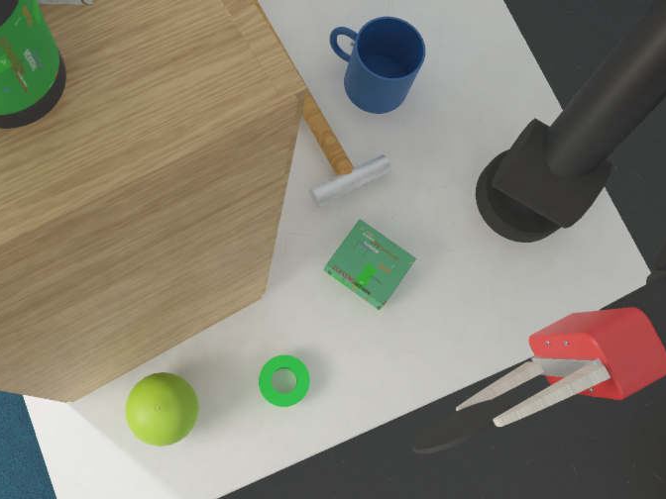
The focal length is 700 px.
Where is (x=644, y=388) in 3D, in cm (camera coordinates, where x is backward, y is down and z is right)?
(-188.2, 36.8, 82.4)

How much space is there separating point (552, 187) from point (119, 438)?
0.591 metres

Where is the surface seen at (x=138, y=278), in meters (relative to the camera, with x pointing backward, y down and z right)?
(-0.495, 0.021, -0.140)

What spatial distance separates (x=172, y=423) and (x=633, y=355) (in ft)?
1.550

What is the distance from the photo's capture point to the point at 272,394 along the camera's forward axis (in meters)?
0.835

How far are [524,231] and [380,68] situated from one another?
302 millimetres

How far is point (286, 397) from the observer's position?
0.837 metres

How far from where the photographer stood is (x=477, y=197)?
0.947 m

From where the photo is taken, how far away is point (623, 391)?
54.9 cm

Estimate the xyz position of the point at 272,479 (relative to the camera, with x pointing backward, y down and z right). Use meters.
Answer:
(-1.695, 0.561, -0.149)

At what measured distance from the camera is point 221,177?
0.401 metres

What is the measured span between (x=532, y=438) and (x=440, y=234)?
107.1 cm

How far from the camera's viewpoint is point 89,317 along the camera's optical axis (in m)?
0.518

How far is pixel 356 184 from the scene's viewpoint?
91.7cm

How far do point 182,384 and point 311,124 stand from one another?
380 mm

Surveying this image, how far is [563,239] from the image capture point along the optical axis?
959 millimetres

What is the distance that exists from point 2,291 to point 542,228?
2.336ft

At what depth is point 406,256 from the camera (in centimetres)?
89.2
